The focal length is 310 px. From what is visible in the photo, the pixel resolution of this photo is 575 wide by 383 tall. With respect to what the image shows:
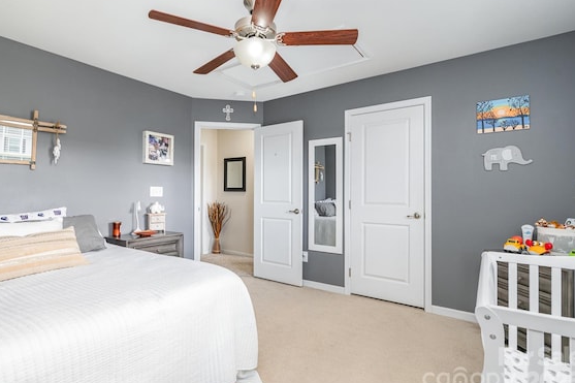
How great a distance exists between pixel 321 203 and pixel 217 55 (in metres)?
2.03

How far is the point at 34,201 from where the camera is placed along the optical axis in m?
2.55

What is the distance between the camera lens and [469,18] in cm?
226

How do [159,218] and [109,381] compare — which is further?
[159,218]

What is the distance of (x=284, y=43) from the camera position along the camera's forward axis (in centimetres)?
182

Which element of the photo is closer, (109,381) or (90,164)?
(109,381)

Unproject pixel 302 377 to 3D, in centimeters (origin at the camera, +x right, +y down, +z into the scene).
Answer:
(9, 117, 195)

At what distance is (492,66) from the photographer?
2.81 meters

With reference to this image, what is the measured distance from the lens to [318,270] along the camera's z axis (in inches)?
150

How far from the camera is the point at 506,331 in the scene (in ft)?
7.19

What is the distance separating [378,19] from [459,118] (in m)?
1.34

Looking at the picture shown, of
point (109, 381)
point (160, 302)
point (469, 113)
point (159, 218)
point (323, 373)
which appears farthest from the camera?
point (159, 218)

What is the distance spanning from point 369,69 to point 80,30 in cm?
263

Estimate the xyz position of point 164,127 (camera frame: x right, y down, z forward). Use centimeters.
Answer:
(-152, -79, 371)

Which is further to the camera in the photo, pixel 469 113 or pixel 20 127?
pixel 469 113

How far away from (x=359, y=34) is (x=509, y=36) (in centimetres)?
123

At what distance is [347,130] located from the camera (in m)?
3.58

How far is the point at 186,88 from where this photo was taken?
3675 millimetres

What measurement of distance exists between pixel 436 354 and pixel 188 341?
1.81 m

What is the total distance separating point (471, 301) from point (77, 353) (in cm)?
309

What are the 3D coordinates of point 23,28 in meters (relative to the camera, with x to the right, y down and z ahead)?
(-2.06, -1.27, 2.28)

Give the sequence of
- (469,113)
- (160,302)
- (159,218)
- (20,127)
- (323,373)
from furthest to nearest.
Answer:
1. (159,218)
2. (469,113)
3. (20,127)
4. (323,373)
5. (160,302)

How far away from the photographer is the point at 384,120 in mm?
3354
